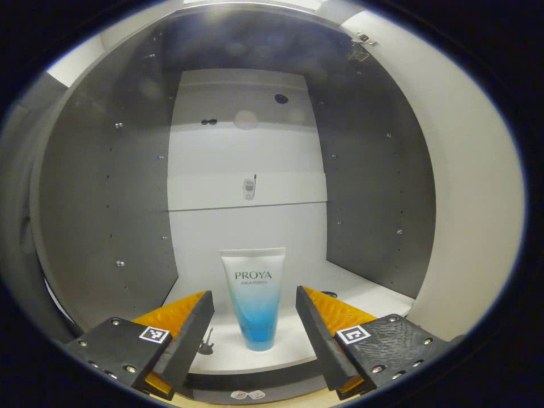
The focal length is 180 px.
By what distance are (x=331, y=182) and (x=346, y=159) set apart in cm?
8.7

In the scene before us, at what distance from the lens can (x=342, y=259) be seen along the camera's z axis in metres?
0.382

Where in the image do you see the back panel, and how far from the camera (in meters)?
(246, 152), 0.420 meters

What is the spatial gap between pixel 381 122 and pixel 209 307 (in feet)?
1.211

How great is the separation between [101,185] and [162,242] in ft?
0.709

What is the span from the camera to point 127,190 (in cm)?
17.1

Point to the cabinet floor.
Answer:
(289,345)

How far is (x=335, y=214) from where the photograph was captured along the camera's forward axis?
415mm

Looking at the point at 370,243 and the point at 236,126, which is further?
the point at 236,126

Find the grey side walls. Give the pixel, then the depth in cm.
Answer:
(107, 215), 12.5 cm

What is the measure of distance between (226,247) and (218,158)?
0.237 metres

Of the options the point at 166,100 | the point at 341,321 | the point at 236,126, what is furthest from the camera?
the point at 236,126

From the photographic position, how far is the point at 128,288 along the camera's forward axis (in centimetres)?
13.4

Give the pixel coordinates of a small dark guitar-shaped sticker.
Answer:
[204,345]

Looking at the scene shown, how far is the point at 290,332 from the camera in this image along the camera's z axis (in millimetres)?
174

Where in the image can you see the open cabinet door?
(470, 187)

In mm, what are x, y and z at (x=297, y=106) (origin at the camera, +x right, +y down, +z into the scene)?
(83, -323, 460)

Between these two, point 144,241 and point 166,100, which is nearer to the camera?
point 144,241

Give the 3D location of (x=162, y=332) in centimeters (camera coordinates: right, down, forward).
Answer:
(-5.4, 7.6, 5.7)

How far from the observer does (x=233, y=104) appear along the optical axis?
1.355 ft

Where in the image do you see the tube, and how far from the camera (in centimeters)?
[255,297], 13.3 centimeters

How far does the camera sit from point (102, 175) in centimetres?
11.5

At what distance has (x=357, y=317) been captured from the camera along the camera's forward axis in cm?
8.4
